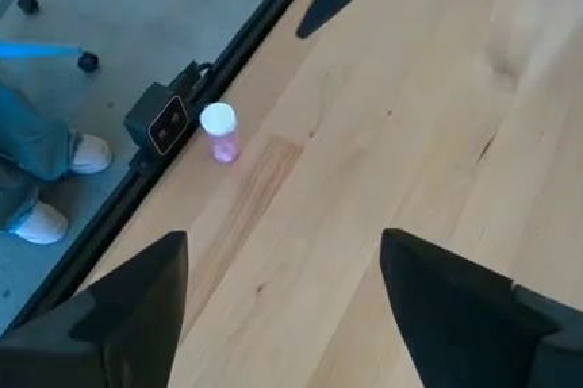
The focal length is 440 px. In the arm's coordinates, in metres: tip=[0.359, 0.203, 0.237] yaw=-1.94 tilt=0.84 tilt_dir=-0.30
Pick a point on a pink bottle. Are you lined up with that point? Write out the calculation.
Pink bottle: pixel (217, 116)
Where the gripper would land if lowered vertically: (288, 352)
Error right in the picture ~ -0.052 m
Error up in the picture ~ 0.168 m
Picture right, in the arm's axes = (cos(yaw), sin(yaw)) = (cos(-1.94), sin(-1.94)) = (-0.361, -0.933)
Picture up, in the arm's axes = (-sin(yaw), cos(yaw)) = (0.933, -0.361)
Move = error right * picture right + error up * picture up = -0.052 * (-0.361, -0.933) + 0.168 * (0.933, -0.361) = (0.176, -0.012) m
New position = tip + move = (0.359, 0.203) + (0.176, -0.012) = (0.535, 0.191) m
Distance to move = sqrt(0.176**2 + (-0.012)**2) = 0.176 m
Lined up (within 0.02 m)? 0.176 >= 0.02, so no
